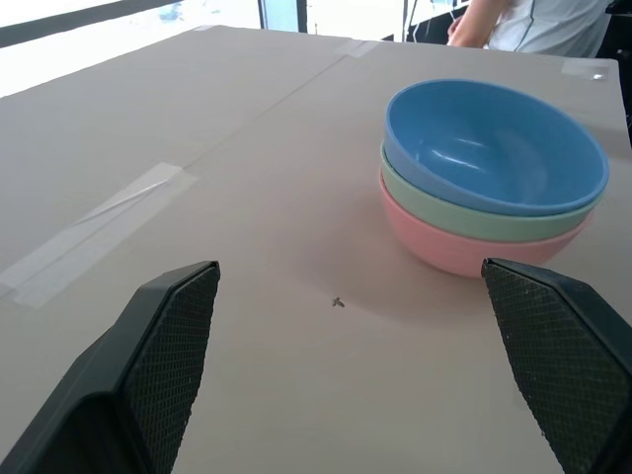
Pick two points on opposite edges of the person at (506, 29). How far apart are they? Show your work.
Actual size ≈ 35.3 cm
Edge pixels: (448, 29), (606, 29)
Size in pixels = 606 - 448 = 158 px
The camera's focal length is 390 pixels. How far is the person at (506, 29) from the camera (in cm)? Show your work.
Depth = focal length * actual size / size in pixels = 390 * 35.3 / 158 = 87.1 cm
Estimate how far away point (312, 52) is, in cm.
67.0
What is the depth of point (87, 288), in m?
0.28
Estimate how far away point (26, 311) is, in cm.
26.9
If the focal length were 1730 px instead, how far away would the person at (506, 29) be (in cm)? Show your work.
Depth = focal length * actual size / size in pixels = 1730 * 35.3 / 158 = 386.5 cm
